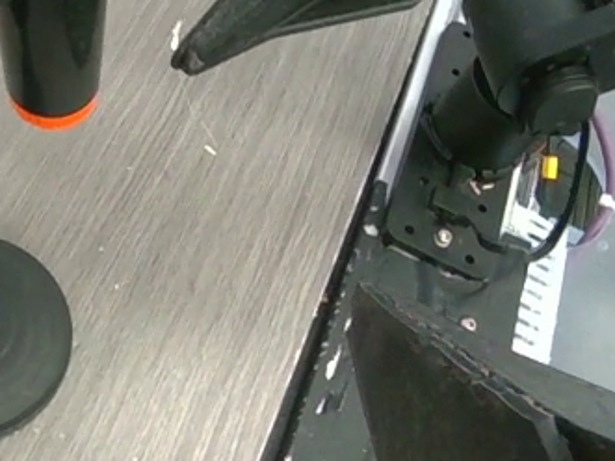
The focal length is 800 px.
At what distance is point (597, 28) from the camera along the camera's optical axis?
427 mm

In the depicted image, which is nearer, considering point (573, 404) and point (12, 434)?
point (573, 404)

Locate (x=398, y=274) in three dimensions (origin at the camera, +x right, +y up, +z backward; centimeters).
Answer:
(5.1, -2.6, -50.5)

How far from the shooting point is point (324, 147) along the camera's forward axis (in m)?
0.529

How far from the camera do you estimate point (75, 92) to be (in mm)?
230

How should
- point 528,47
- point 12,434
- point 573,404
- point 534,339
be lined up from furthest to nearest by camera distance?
point 534,339
point 528,47
point 12,434
point 573,404

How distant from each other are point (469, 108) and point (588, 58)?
0.086m

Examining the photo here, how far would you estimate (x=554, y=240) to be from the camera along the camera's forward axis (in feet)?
1.815

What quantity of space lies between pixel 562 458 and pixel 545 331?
45.3 centimetres

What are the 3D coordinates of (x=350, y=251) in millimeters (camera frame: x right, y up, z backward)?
(23, -13, -505)

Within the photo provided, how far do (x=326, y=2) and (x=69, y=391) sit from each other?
0.864 ft

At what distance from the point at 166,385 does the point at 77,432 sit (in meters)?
0.053

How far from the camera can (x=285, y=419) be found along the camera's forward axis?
0.449 m

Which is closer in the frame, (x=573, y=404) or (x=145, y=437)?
(x=573, y=404)

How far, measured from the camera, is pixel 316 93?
1.799ft

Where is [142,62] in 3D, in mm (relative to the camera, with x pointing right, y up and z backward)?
(-107, 109, -507)

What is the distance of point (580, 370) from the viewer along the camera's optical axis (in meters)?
0.519

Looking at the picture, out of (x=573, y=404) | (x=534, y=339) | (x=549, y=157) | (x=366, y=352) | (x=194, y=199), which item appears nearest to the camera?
(x=573, y=404)

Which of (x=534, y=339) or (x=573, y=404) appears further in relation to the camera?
(x=534, y=339)

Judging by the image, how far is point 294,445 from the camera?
1.415 feet

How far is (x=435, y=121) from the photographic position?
0.544 m

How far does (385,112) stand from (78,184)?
22.0cm

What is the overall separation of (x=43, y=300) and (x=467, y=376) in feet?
1.085
